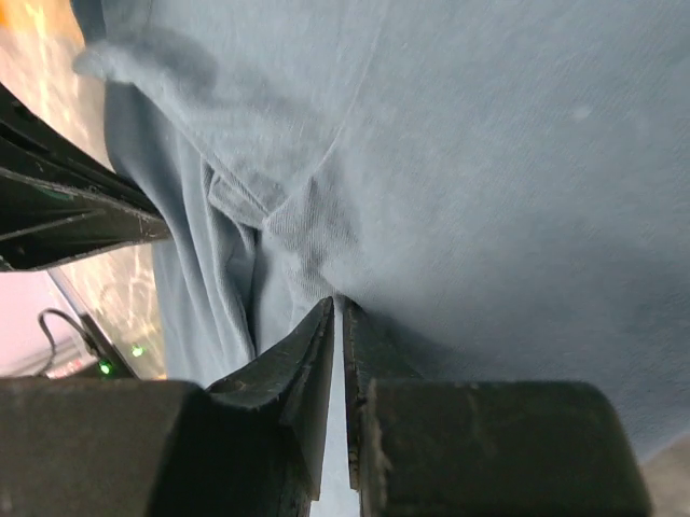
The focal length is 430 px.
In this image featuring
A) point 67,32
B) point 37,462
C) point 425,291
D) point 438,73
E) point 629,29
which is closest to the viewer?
point 37,462

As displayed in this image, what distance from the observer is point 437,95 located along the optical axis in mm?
98

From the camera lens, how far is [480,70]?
3.50 inches

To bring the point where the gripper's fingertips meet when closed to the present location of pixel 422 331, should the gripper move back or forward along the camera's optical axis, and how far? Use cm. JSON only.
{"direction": "back", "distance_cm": 2.1}

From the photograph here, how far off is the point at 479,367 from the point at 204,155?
0.124m

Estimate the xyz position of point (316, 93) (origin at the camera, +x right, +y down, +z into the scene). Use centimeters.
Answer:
(-1.1, -4.8, 12.5)

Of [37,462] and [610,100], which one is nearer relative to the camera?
[37,462]

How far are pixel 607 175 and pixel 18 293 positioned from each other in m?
0.894

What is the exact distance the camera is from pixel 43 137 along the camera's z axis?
0.617 feet

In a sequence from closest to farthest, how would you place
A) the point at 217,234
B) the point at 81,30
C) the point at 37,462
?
the point at 37,462, the point at 217,234, the point at 81,30

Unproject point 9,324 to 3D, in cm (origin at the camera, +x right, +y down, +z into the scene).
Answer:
(-60.8, 12.1, 73.9)

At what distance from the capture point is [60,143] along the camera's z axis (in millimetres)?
193

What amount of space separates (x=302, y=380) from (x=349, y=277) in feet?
0.180

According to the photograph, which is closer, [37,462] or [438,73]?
[37,462]

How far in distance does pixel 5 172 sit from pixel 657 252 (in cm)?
22.5

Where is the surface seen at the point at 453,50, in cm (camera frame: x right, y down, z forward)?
(2.2, -4.5, 9.1)

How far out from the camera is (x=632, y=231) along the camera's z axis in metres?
0.082

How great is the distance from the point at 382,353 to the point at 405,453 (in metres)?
0.060

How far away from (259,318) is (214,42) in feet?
0.375

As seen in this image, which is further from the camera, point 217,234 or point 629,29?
point 217,234

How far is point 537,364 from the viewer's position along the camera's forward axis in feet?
0.350

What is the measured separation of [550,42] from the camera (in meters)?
0.078

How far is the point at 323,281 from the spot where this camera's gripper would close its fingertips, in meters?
0.011

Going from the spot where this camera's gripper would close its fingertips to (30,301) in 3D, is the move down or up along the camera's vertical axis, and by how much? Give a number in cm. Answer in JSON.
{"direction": "down", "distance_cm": 6.1}

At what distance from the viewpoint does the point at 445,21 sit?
0.089 meters

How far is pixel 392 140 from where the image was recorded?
11.1 centimetres

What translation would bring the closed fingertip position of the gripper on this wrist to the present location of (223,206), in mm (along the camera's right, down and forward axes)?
(-46, -38, 17)
